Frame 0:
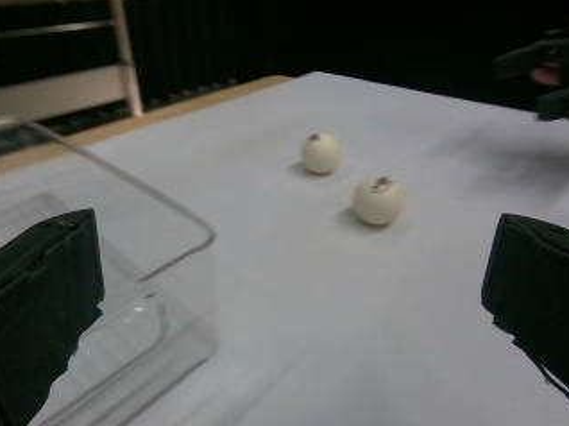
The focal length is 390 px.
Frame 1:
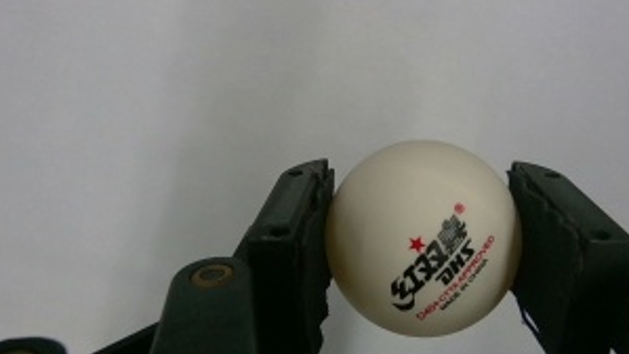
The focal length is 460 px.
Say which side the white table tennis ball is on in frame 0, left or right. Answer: Right.
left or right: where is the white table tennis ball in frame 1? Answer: Right.
